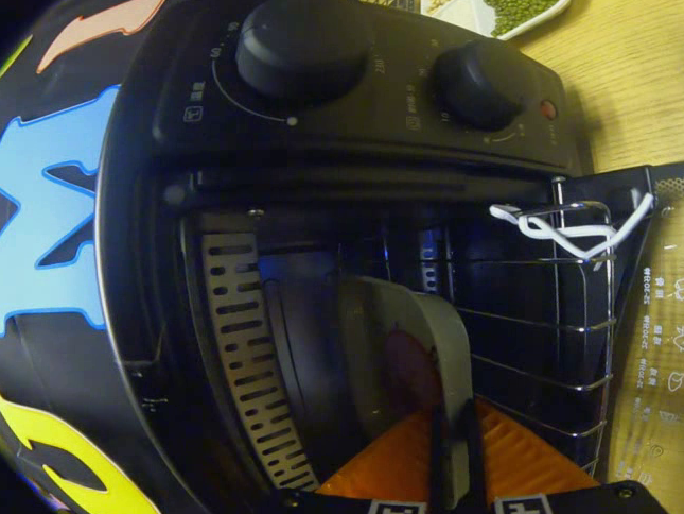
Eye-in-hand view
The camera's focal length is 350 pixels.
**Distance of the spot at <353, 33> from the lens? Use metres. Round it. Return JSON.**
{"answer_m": 0.08}

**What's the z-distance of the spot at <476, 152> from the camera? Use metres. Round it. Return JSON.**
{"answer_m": 0.10}

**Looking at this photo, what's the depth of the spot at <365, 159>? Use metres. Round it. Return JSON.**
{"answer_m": 0.09}

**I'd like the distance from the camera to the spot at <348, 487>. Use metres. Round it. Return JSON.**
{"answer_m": 0.08}

